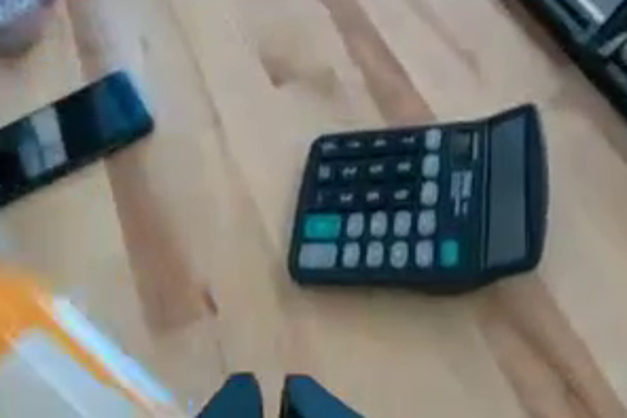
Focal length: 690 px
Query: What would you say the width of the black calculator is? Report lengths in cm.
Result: I'd put it at 14.5 cm.
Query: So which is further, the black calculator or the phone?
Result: Farther: the phone
